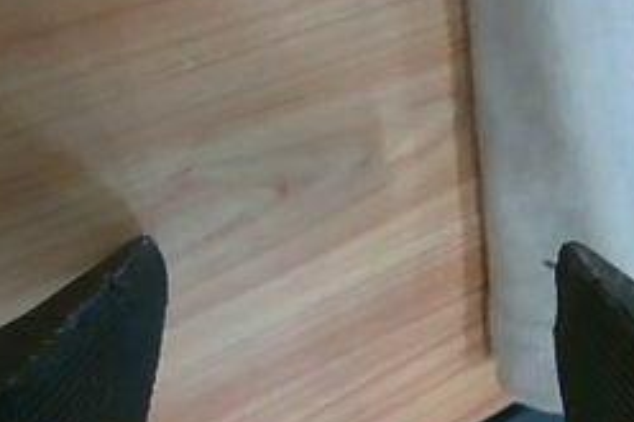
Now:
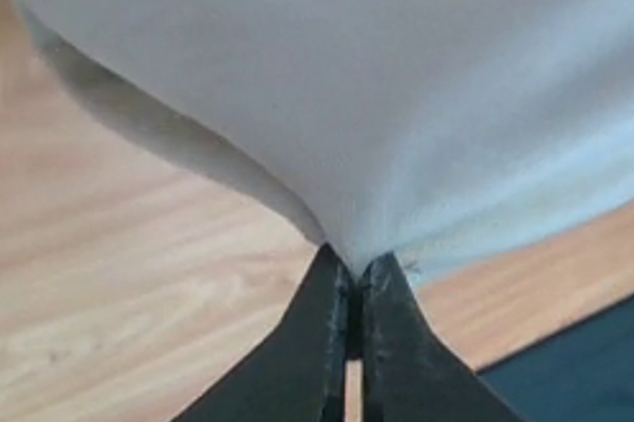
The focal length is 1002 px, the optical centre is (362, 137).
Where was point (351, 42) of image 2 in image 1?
out of view
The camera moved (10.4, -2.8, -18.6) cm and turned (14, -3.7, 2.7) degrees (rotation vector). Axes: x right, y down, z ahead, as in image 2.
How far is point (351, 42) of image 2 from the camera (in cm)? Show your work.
Match in image 1: out of view, so can't triangulate
Depth by eye ≈ 18.9 cm
